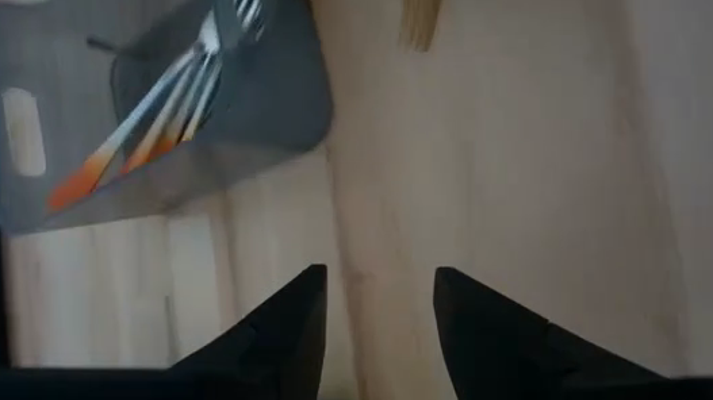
Operator: What's the depth to the spot at <429, 129>? Answer in a sentence.
Robot: The camera is 20.1 cm from the spot at <429, 129>.
Operator: How far off is the spot at <133, 123> from whoever took this picture? Tell me briefly.
Robot: Depth: 25.7 cm.
Operator: How far would I have to move to get from the spot at <217, 285> to the spot at <133, 123> in a straight line? Tell me briefly.
Robot: About 10.9 cm, straight-line.
Operator: Estimate depth: the spot at <583, 158>. Tell me briefly.
Robot: About 17.1 cm.
Operator: Work out how far the spot at <137, 93> is from the spot at <133, 56>. Answer in a sentence.
Robot: The distance is about 2.8 cm.
Operator: The spot at <217, 285> closer than 10 cm to the lens? Answer yes or no.
Robot: No
